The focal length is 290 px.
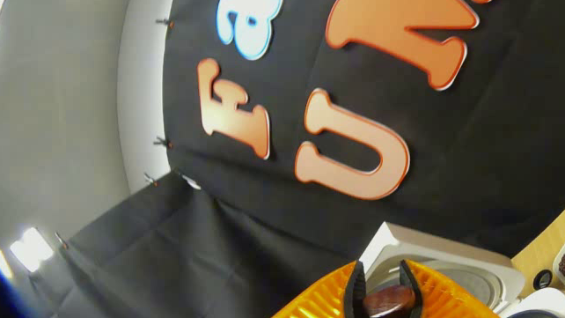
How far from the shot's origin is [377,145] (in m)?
0.665

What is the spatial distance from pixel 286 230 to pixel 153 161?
0.847 meters

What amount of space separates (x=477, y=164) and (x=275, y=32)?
61.9cm

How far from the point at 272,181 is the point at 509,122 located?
73.9 cm

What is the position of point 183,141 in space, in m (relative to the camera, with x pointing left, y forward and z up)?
(0.431, 1.165, 0.074)

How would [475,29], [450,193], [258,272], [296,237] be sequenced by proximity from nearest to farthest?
[475,29], [450,193], [258,272], [296,237]

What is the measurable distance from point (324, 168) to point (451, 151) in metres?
0.361

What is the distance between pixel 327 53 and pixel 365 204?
492 mm

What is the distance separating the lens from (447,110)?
1.684 feet

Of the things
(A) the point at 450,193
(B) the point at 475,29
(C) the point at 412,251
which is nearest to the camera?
(C) the point at 412,251

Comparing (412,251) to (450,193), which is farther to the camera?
(450,193)

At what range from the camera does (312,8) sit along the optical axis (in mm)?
575

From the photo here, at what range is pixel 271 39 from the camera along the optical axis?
2.242ft

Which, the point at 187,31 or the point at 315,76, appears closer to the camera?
the point at 315,76

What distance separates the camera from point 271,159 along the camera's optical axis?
91.5cm

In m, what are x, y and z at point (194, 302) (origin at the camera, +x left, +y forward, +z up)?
(0.327, 0.772, -0.505)

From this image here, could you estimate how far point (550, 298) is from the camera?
17.4cm

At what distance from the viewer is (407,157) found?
62.3cm

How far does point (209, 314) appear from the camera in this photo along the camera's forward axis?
737mm

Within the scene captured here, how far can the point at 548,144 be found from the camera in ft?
1.315

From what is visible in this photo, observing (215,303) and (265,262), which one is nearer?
(215,303)

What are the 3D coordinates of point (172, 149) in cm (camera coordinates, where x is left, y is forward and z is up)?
(52.1, 124.9, 3.9)

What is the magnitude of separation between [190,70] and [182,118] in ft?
0.784
